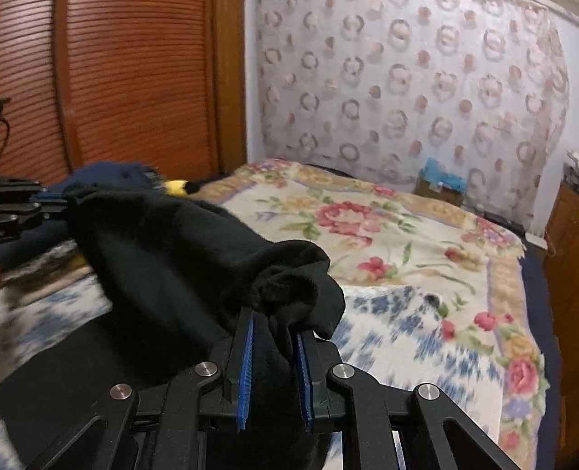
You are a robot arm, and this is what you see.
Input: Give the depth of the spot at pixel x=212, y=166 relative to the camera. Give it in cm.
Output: About 135.4 cm from the camera.
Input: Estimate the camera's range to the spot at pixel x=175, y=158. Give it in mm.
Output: Estimated at 1126 mm.
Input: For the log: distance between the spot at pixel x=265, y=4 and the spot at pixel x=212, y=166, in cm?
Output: approx 148.9 cm
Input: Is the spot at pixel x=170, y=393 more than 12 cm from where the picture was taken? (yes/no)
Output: No.
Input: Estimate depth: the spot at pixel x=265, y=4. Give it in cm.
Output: The spot at pixel x=265, y=4 sits about 164.5 cm away.
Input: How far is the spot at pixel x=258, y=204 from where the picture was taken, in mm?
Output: Maybe 1110 mm.
